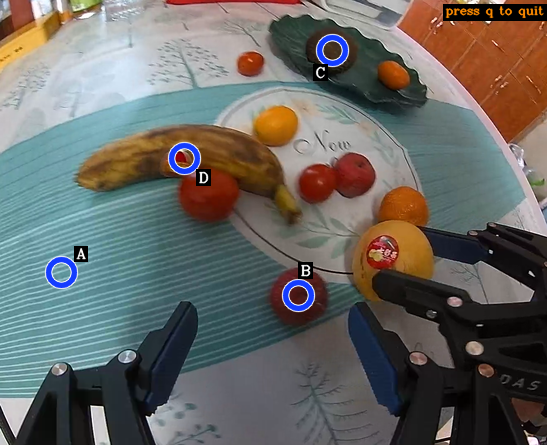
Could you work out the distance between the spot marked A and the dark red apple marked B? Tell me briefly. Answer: Estimated: 6.0 inches.
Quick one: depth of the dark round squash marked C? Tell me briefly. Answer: Somewhere near 8.8 inches.
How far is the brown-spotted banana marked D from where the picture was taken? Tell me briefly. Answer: It's roughly 5.8 inches from the lens.
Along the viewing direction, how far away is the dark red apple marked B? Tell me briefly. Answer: I'd estimate 5.0 inches.
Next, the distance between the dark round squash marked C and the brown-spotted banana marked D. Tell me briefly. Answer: About 8.0 inches.
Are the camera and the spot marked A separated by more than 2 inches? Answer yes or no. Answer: yes
